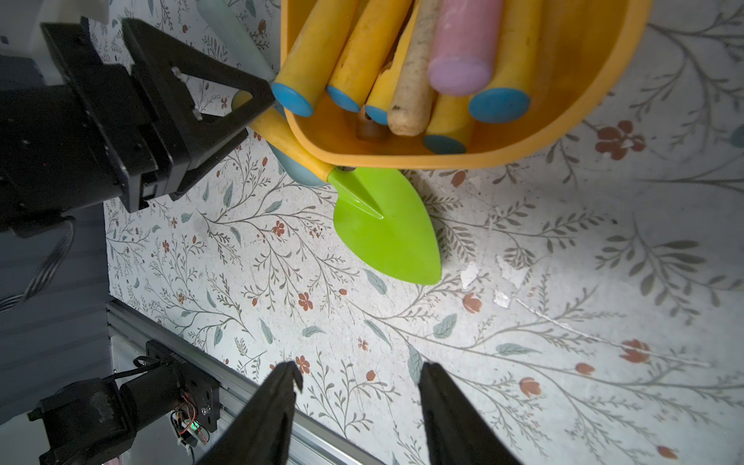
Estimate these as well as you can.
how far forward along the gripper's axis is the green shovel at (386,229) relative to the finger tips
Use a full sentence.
Moving straight along its axis, the tool tip reaches the level of the green shovel at (386,229) after 122 millimetres.

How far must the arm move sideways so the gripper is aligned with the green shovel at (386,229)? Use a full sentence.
The left/right gap between the gripper fingers and the green shovel at (386,229) measures 19 millimetres right.

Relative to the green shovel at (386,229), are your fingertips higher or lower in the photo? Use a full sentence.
The fingertips are lower in the photo.

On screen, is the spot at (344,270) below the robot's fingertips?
No.

